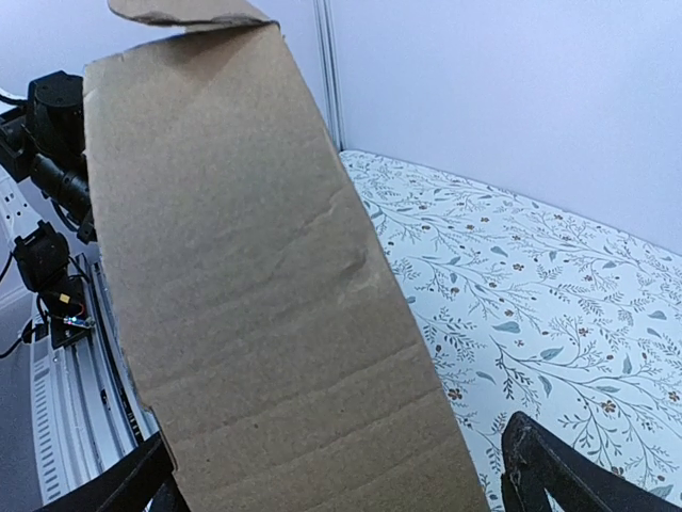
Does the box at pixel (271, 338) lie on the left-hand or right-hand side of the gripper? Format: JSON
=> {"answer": "left"}
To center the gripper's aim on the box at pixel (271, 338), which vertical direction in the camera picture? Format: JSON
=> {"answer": "up"}
